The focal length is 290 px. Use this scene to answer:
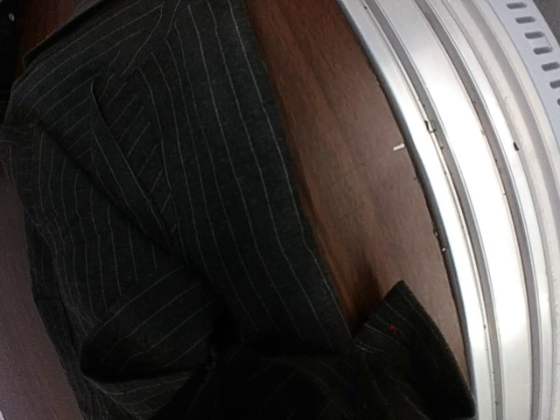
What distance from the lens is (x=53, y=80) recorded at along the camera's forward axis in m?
0.15

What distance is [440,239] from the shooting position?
0.14m

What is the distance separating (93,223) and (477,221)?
0.21 meters

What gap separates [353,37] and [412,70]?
3.7 cm

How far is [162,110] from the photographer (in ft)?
0.49

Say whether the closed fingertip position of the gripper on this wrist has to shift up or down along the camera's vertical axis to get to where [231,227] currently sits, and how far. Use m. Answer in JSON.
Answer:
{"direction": "up", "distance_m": 0.049}

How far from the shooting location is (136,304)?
126mm

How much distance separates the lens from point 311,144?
14.6 centimetres

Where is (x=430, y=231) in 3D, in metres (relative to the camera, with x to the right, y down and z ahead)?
(0.072, 0.006, 0.137)

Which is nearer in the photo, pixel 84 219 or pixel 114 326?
pixel 114 326

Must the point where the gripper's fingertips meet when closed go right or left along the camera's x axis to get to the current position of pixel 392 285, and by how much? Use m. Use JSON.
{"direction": "right", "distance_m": 0.053}

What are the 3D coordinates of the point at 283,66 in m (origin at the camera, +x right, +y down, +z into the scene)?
(-0.003, -0.083, 0.146)

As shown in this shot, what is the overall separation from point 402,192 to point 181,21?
6.08 inches

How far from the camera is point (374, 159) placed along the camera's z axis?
140 millimetres

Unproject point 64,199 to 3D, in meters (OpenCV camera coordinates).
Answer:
(-0.142, -0.013, 0.150)

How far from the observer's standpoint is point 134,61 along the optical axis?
0.477 feet

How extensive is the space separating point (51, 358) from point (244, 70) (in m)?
0.31

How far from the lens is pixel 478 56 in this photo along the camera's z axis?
0.12m

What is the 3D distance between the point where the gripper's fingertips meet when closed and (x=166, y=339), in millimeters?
66

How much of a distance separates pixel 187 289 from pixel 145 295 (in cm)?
2.1

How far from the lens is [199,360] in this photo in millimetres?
121

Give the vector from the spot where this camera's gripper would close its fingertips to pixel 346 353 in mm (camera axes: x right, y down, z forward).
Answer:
(28, 14, 41)

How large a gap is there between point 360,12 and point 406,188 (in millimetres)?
103
